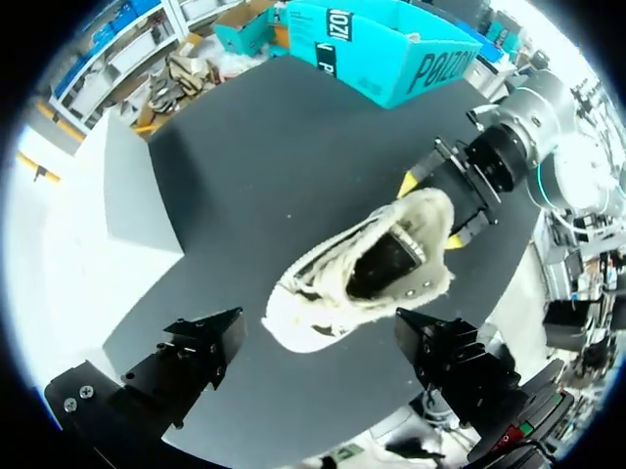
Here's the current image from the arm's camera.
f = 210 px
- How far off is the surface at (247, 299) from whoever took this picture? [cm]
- Its depth is about 24.3 centimeters.
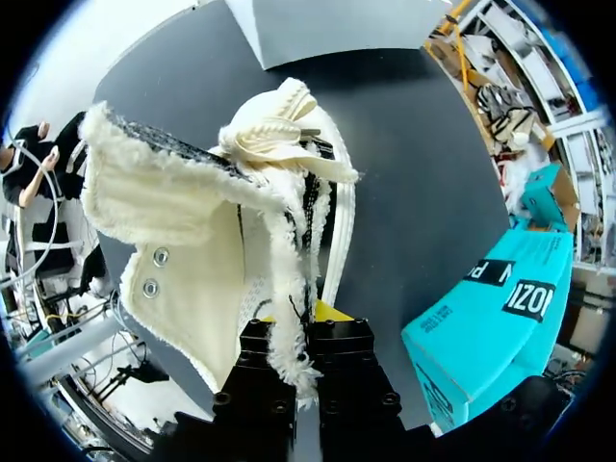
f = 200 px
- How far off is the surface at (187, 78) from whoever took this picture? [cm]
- Its depth is about 20.7 centimeters.
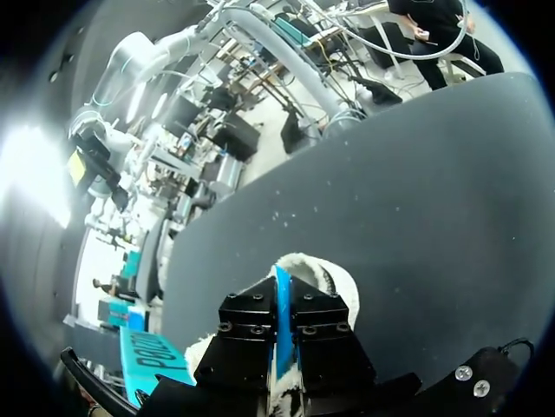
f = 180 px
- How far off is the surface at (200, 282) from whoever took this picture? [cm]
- Its depth is about 34.3 centimeters.
